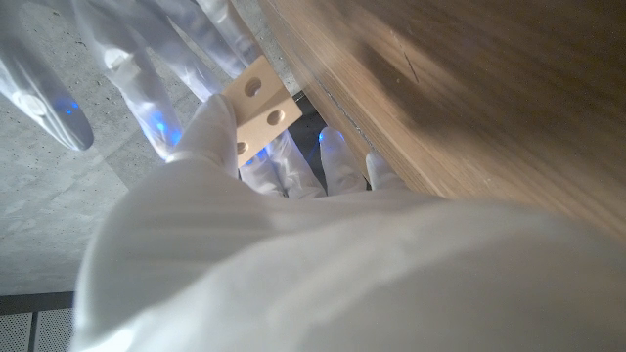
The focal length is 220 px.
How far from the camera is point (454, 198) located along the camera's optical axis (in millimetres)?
198

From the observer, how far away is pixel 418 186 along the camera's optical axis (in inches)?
10.50

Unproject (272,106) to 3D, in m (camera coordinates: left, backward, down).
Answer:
(0.020, -0.119, -0.038)

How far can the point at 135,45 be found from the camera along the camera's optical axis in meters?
0.139

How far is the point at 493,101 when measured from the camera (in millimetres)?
107

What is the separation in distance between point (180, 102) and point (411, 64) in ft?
2.459

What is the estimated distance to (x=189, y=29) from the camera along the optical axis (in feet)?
0.520

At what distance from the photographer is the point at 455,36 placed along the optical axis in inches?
4.19

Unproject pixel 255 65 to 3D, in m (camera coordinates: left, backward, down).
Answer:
(0.029, -0.120, -0.059)

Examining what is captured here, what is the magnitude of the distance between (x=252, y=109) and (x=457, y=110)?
0.122 metres

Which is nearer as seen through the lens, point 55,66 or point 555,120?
point 555,120

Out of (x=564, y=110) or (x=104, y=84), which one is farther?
(x=104, y=84)

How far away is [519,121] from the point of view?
0.100 metres

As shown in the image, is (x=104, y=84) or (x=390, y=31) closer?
(x=390, y=31)

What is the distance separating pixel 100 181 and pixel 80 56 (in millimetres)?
411

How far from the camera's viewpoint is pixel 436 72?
131 millimetres

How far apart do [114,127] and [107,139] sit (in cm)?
4.8
